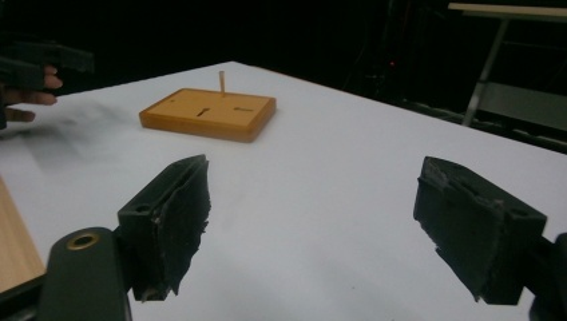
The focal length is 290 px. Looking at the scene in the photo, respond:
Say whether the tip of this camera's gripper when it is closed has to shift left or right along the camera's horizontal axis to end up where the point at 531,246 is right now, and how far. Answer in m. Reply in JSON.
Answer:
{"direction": "right", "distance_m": 0.046}

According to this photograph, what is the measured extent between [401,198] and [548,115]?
1.732 meters

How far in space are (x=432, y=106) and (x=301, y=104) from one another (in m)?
1.726

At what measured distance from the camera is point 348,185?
0.310 m

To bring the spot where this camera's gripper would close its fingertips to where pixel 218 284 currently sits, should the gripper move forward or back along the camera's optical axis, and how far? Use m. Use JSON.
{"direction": "forward", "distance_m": 0.094}

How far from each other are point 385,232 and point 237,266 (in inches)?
5.10

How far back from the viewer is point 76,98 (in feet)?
1.678

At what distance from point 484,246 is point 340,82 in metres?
1.717

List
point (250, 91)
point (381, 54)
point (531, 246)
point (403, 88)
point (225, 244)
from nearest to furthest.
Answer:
1. point (531, 246)
2. point (225, 244)
3. point (250, 91)
4. point (403, 88)
5. point (381, 54)

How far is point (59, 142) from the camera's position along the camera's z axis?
37.5cm

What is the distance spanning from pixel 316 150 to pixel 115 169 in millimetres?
237

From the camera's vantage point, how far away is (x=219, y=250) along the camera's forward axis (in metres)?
0.231

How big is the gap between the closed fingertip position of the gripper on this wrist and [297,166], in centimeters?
22.6

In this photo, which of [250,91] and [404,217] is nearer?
[404,217]

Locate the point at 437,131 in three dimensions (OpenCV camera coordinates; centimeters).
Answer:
(22.8, -4.2, 42.7)

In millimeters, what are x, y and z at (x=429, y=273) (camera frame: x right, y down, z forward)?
(110, 85, 217)

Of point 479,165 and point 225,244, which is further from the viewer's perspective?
point 479,165

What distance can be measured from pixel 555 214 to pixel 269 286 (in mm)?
282

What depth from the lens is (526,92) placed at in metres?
1.466

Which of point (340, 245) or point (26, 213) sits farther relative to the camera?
point (26, 213)

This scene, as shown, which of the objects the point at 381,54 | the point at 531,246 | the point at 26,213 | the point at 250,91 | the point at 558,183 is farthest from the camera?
the point at 381,54

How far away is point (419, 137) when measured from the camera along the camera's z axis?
408mm

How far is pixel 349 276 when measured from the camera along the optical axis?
0.701ft

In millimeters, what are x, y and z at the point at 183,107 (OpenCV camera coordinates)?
(-145, -77, 425)

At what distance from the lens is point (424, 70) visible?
5.976 ft

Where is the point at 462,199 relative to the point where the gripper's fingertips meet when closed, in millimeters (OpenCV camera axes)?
(39, 4, -36)

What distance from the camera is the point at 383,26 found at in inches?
80.39
